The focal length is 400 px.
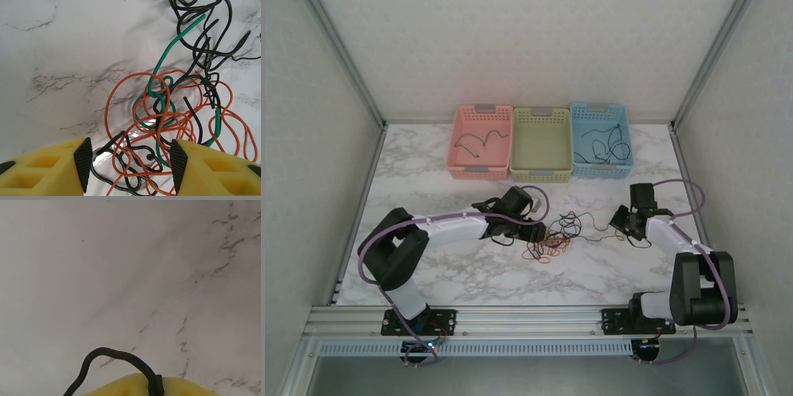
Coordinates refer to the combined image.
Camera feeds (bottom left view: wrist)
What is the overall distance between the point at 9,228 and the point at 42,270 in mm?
18

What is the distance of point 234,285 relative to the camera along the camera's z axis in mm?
112

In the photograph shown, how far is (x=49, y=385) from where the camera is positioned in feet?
0.464

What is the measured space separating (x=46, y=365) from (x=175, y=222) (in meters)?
0.066

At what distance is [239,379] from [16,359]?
0.076 meters

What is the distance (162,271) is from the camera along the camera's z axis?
11.9 cm

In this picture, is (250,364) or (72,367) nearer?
(250,364)

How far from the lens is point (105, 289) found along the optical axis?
126mm

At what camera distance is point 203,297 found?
0.116m

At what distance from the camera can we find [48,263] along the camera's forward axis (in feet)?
0.430

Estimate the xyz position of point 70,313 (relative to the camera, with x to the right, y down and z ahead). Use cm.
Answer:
(-2.0, 0.5, 13.2)

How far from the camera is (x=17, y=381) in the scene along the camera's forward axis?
0.146m

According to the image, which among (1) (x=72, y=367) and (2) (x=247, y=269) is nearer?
(2) (x=247, y=269)

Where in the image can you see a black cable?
(120, 354)

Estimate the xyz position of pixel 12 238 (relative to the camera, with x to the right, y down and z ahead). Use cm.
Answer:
(-4.0, -2.0, 13.4)

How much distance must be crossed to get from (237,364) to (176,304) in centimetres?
2.5

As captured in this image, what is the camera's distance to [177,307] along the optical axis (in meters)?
0.120

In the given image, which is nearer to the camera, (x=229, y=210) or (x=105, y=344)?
(x=229, y=210)
